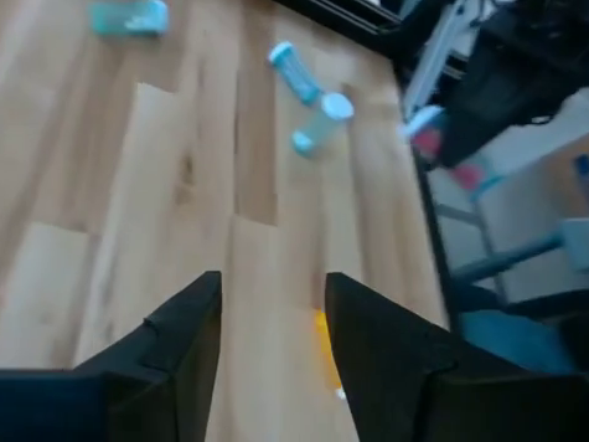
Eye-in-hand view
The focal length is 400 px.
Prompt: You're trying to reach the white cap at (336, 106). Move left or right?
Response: right

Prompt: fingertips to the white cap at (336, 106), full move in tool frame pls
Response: right by 66 mm, then up by 32 mm, then forward by 253 mm

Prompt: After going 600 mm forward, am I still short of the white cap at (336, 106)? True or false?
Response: false

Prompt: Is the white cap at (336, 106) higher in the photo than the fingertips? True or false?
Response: true

